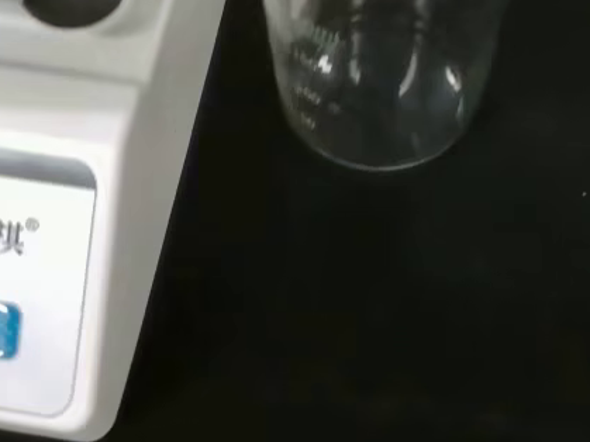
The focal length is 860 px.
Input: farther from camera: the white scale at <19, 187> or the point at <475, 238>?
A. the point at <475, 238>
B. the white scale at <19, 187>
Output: A
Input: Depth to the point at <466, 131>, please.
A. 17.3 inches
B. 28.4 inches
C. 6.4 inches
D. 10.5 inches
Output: D
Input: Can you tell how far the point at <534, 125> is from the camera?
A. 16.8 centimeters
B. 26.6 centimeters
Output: B
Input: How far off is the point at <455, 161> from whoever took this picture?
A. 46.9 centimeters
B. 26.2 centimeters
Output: B
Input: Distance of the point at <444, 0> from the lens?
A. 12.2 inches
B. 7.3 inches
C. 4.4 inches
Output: B
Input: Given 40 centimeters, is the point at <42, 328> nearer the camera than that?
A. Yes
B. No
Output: A
